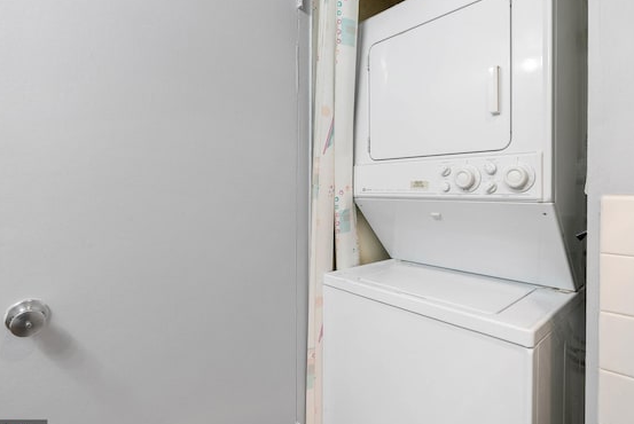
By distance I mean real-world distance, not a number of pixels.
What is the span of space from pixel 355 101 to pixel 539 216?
3.22 feet

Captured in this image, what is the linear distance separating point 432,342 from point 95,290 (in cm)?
112

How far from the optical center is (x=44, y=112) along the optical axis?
1001 mm

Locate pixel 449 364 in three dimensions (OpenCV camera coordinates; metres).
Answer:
(0.42, 0.48, 1.02)

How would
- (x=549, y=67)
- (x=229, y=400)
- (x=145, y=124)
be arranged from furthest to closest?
1. (x=229, y=400)
2. (x=145, y=124)
3. (x=549, y=67)

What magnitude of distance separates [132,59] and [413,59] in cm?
107

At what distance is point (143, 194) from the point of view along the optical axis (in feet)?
3.86

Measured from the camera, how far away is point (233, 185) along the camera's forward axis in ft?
4.50

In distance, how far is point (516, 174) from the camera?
102 cm

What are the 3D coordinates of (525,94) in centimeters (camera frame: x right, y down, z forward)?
(69, -39, 101)

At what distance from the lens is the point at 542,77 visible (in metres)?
0.97

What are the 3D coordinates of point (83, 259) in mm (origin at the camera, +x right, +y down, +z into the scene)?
(-741, 149, 1082)

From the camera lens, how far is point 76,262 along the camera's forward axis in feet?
3.52

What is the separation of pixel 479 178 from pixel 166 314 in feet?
4.09

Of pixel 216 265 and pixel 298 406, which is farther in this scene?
pixel 298 406

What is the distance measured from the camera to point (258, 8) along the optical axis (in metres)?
1.40

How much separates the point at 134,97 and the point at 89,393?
38.8 inches

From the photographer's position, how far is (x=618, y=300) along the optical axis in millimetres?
670

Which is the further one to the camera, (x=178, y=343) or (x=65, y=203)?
(x=178, y=343)

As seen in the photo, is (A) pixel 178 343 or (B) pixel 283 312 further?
(B) pixel 283 312

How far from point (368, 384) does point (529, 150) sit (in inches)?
41.3

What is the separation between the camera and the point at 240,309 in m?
1.42

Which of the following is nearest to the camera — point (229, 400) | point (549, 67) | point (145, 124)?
point (549, 67)
